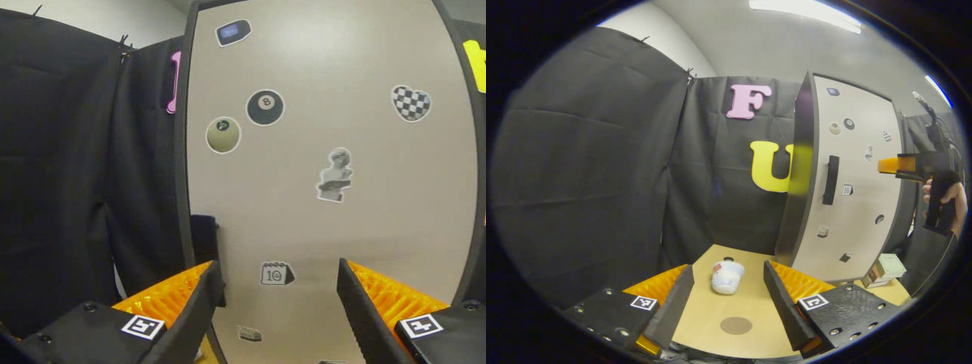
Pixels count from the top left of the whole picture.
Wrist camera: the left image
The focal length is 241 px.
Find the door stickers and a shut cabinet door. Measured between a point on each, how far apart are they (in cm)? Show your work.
Door stickers: pixel (265, 107), depth ≈ 27.6 cm
Shut cabinet door: pixel (323, 189), depth ≈ 26.1 cm
Offset across the image ≈ 12.4 cm
Depth offset = 27.6 − 26.1 = 1.5 cm
Total distance = √(offset across the image² + depth offset²) = √(12.4² + 1.5²) = 12.5 cm
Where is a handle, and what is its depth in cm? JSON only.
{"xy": [205, 238], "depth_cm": 25.9}
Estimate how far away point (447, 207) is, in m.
0.230
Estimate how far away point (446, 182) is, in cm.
23.1
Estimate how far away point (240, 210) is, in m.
0.280
